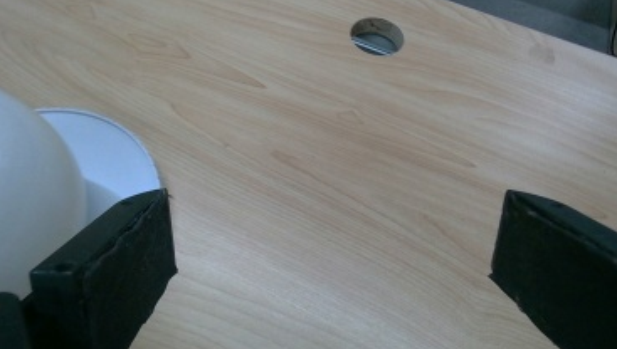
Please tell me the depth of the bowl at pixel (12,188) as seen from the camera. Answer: The bowl at pixel (12,188) sits about 13.9 cm away.
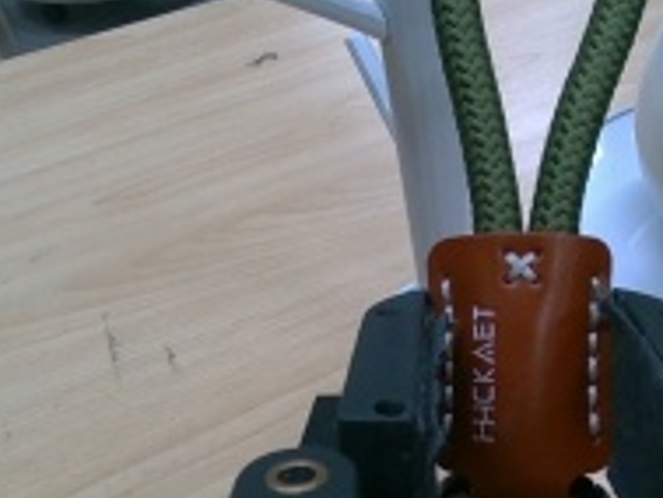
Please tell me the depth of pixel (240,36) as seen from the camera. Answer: Pixel (240,36) sits about 50.0 cm away.
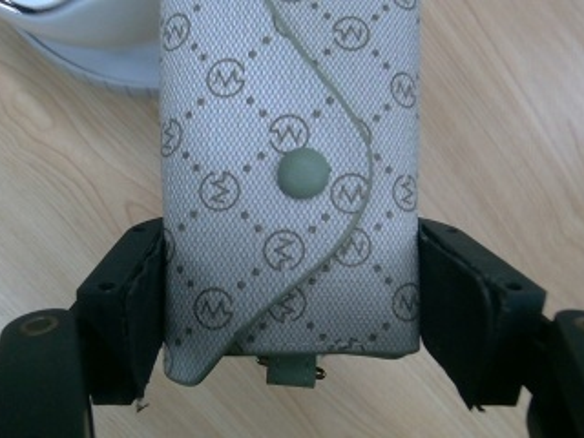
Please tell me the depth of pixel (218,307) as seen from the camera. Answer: Pixel (218,307) sits about 7.3 cm away.
